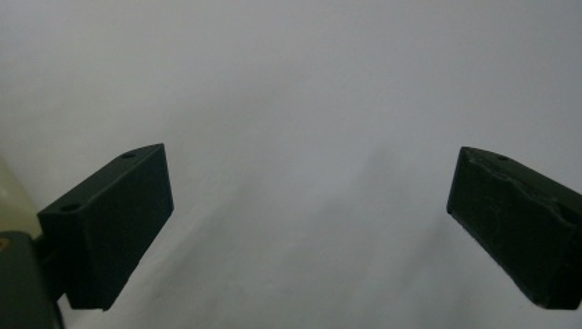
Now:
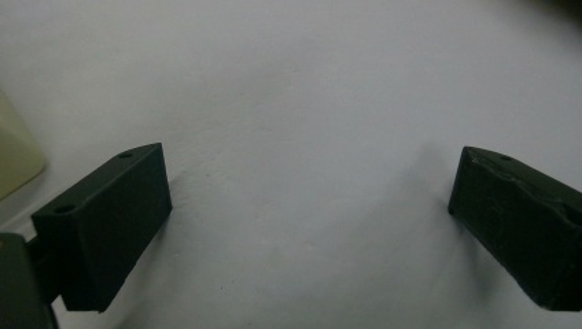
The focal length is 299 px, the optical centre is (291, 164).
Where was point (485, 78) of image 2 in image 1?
[418, 127]
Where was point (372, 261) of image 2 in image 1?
[321, 293]
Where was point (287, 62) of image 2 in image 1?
[251, 121]
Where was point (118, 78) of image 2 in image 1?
[106, 143]
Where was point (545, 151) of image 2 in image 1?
hidden
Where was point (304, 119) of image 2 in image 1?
[265, 173]
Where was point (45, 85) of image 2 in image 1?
[43, 153]
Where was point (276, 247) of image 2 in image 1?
[242, 286]
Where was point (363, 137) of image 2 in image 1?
[314, 186]
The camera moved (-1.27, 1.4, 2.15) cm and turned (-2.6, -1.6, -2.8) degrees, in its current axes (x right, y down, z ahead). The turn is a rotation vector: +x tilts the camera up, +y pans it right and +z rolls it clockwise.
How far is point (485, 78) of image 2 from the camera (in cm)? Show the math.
Match in image 1: (418, 127)
Lens distortion: small
With the camera's turn undone = (418, 127) rotated by (2.6, 1.6, 2.8) degrees = (431, 119)
Disparity in x = 431 − 485 = -54 px
Pixels from centre = 431 − 291 = 140 px
Depth = (focal length × move right − pixels from centre × move ahead) ÷ disparity = (299 × (-1.27) − 140 × 2.15) ÷ (-54) = (-379.73 − 301) ÷ (-54) = -680.73 ÷ (-54) = 12.6 cm
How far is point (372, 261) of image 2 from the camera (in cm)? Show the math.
Match in image 1: (321, 293)
Lens distortion: small
With the camera's turn undone = (321, 293) rotated by (2.6, 1.6, 2.8) degrees = (323, 279)
Disparity in x = 323 − 372 = -49 px
Pixels from centre = 323 − 291 = 32 px
Depth = (focal length × move right − pixels from centre × move ahead) ÷ disparity = (299 × (-1.27) − 32 × 2.15) ÷ (-49) = (-379.73 − 68.8) ÷ (-49) = -448.53 ÷ (-49) = 9.2 cm
